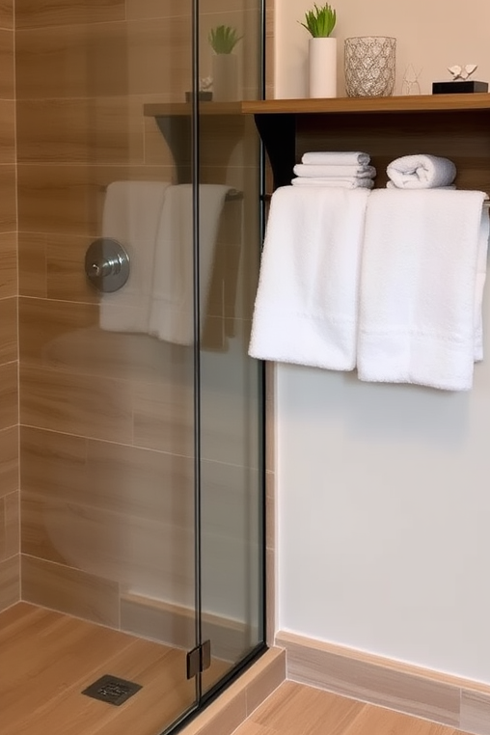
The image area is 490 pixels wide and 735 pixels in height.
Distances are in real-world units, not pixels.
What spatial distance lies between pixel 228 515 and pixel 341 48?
3.33 feet

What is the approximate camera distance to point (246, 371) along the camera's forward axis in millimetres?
2388

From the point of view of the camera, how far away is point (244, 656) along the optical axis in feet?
8.10

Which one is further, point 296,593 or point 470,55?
point 296,593

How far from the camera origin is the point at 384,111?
209cm

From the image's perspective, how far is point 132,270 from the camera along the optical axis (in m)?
2.01

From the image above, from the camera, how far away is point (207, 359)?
224 cm

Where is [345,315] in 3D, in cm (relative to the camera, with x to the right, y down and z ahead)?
(20, -10, 216)

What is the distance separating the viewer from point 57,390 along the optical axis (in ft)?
6.67

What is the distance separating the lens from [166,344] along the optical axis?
6.94ft

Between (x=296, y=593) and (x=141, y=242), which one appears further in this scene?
(x=296, y=593)

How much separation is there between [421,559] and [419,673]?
0.79ft

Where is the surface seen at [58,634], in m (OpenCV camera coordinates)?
(-0.36, 0.51, 2.15)

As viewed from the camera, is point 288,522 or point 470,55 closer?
point 470,55

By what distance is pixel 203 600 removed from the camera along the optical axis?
2.30 metres

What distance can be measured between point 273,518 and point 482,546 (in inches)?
18.5

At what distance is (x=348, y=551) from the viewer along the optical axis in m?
2.43

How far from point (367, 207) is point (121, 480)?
0.71m

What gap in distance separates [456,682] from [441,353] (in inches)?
28.2

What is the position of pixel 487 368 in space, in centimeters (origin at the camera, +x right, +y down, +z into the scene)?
(48, 0, 219)

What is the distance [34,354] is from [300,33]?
0.89m
